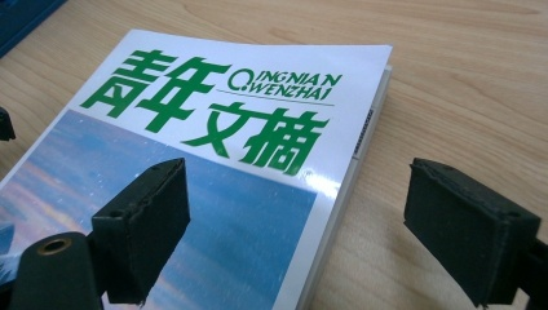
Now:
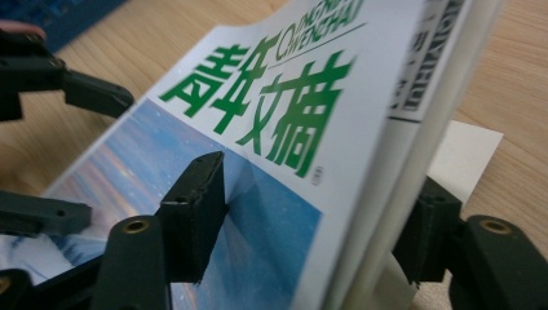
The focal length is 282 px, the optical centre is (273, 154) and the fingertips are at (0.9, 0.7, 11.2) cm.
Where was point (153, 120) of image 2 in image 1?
[76, 127]
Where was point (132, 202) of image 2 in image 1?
[61, 207]
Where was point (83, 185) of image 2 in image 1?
[8, 205]
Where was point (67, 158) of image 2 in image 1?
out of view
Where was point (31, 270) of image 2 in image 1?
out of view
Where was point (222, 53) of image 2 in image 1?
[142, 57]
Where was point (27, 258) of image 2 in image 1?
out of view
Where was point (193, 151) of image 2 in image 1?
[123, 149]
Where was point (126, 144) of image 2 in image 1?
[50, 155]
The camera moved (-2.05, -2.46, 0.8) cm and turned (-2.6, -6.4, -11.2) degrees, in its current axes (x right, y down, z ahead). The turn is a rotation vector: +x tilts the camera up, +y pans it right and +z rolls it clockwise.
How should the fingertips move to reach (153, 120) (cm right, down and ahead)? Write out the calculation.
In image 1: (76, 127)
Lens distortion: small
Corrected for the turn = (76, 127) rotated by (2.6, 6.4, 11.2) degrees = (128, 84)
Disparity in y = 84 - 120 = -36 px
Pixels from centre = 84 - 154 = -70 px
Depth = (focal length · move down - pixels from centre · move ahead) / disparity = (282 · (-2.46) - (-70) · 0.8) / (-36) = (-693.72 - (-56)) / (-36) = -637.72 / (-36) = 17.7 cm
Right of the camera = (x - centre x) · depth / focal length = (153 - 273) · 17.7 / 282 = -7.5 cm
Down from the camera = (y - centre y) · depth / focal length = (120 - 154) · 17.7 / 282 = -2.1 cm
Offset = (right, down, depth) - fingertips = (-7.5, -2.1, 17.7) - (0.9, 0.7, 11.2) = (-8.4, -2.8, 6.5) cm
Would the fingertips close on that exact spot? no
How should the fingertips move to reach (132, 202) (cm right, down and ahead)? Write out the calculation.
In image 1: (61, 207)
Lens distortion: small
Corrected for the turn = (61, 207) rotated by (2.6, 6.4, 11.2) degrees = (103, 155)
Disparity in y = 155 - 202 = -47 px
Pixels from centre = 155 - 154 = 1 px
Depth = (focal length · move down - pixels from centre · move ahead) / disparity = (282 · (-2.46) - 1 · 0.8) / (-47) = (-693.72 - 0.8) / (-47) = -694.52 / (-47) = 14.8 cm
Right of the camera = (x - centre x) · depth / focal length = (132 - 273) · 14.8 / 282 = -7.4 cm
Down from the camera = (y - centre y) · depth / focal length = (202 - 154) · 14.8 / 282 = 2.5 cm
Offset = (right, down, depth) - fingertips = (-7.4, 2.5, 14.8) - (0.9, 0.7, 11.2) = (-8.3, 1.8, 3.6) cm
Would the fingertips close on that exact spot? no
